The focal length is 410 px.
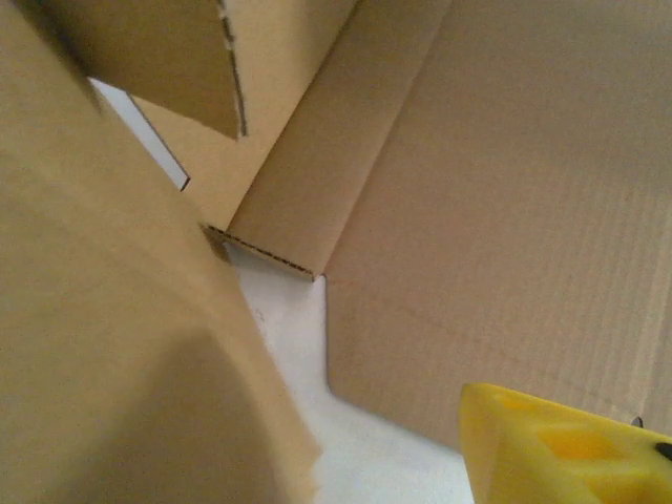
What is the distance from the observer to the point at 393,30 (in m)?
0.243

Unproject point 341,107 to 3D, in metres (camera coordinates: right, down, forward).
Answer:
(0.003, -0.078, 0.225)

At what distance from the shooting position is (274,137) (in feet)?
0.692

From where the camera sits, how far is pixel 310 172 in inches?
8.34

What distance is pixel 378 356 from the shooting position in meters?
0.191

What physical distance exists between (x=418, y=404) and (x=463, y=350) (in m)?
0.034

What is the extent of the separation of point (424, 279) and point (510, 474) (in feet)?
0.458

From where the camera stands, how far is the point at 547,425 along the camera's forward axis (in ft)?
0.232

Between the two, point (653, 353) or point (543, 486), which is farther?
point (653, 353)

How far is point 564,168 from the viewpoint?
232mm

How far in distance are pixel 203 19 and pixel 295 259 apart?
139mm

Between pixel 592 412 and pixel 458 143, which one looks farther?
pixel 458 143

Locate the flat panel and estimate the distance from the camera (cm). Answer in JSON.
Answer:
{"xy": [504, 210], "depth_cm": 22.0}

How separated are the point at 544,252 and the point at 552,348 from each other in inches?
1.94

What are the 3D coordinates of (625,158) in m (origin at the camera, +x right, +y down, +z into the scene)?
(0.169, -0.055, 0.240)

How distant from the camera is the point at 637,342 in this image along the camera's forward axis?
8.23 inches

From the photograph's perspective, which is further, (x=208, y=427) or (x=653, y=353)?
(x=653, y=353)

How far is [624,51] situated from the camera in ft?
0.862
